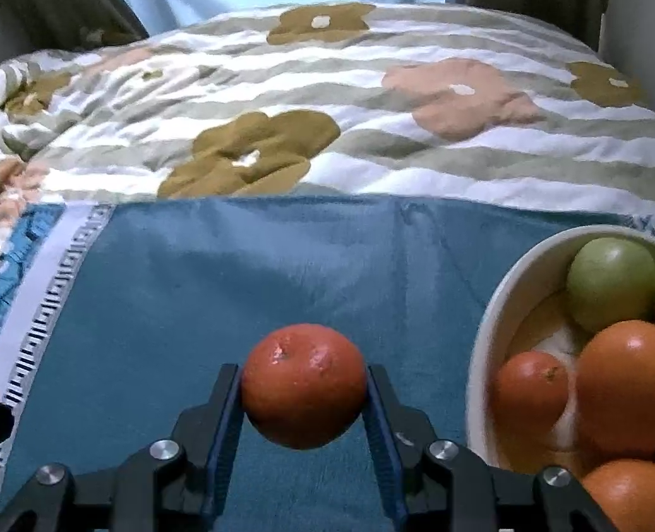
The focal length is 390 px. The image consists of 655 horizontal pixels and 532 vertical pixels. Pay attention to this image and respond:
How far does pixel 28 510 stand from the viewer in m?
0.04

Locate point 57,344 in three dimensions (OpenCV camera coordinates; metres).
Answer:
(-0.180, 0.052, 0.209)

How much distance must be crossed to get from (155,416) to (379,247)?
15.7 centimetres

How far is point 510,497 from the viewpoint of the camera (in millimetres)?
64

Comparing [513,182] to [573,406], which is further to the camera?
[513,182]

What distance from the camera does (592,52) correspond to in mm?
768

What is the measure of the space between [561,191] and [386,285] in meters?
0.43

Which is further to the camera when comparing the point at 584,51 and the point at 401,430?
the point at 584,51

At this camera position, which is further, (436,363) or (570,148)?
(570,148)

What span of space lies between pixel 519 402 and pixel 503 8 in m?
1.34

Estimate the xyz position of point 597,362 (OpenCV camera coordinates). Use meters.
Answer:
(0.111, 0.038, 0.125)

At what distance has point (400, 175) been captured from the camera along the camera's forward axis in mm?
538

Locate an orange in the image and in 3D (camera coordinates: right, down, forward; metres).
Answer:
[304, 383], at (-0.006, 0.029, 0.093)

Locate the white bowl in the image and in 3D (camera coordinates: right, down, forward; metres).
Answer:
(478,352), at (0.062, 0.035, 0.147)

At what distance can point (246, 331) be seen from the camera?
8.02 inches

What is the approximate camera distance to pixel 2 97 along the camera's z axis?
0.71 meters

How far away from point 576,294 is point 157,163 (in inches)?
26.47

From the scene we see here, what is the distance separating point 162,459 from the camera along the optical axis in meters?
0.07

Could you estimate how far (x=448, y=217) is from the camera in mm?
234
